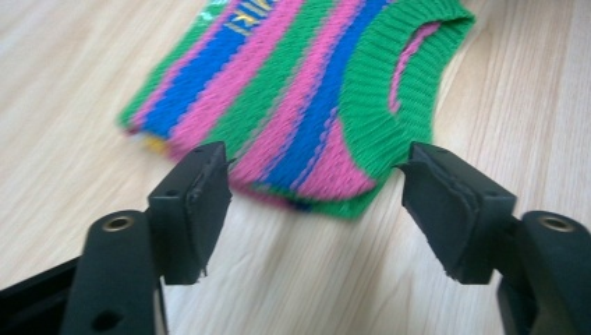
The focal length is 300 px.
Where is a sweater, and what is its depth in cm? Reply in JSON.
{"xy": [300, 105], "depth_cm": 15.2}
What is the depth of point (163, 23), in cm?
20.0
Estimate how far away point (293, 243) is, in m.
0.139
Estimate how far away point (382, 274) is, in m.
0.131
